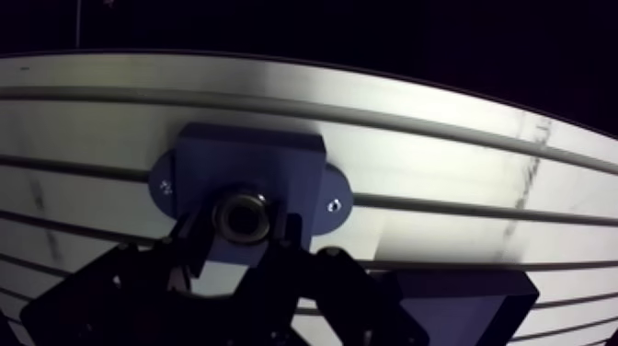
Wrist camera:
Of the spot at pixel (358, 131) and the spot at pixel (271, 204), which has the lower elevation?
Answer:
It's the spot at pixel (358, 131).
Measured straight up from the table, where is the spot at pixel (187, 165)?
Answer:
Its height is 25 mm.
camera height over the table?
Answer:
It's 182 mm up.
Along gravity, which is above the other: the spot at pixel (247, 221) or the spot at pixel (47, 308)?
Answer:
It's the spot at pixel (47, 308).
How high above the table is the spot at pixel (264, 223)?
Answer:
Its height is 33 mm.
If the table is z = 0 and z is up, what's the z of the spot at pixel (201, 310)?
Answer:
Its height is 114 mm.
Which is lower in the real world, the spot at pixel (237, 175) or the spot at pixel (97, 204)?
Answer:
It's the spot at pixel (97, 204).
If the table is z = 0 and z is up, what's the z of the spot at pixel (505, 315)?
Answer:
It's 15 mm up.
